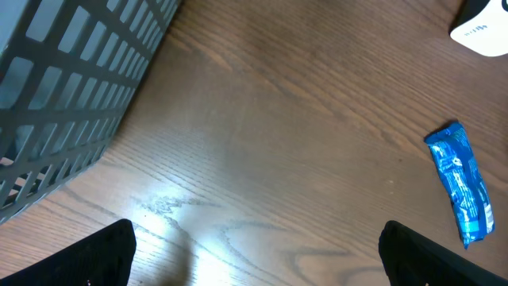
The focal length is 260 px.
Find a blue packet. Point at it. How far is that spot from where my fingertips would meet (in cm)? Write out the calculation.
Where the fingertips would meet: pixel (253, 234), depth ≈ 9.5 cm
Blue packet: pixel (461, 178), depth ≈ 39.3 cm
Ahead = object depth − fingertip depth = 39.3 − 9.5 = 29.8 cm
Right of the fingertips ≈ 31.8 cm
Down from the fingertips ≈ 2.0 cm
Total distance = √(ahead² + right² + down²) = √(29.8² + 31.8² + 2.0²) = 43.6 cm
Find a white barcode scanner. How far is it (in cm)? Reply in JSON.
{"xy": [480, 31], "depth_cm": 35.8}
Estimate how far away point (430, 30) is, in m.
0.388
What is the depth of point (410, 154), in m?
0.403
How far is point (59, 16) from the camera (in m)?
0.120
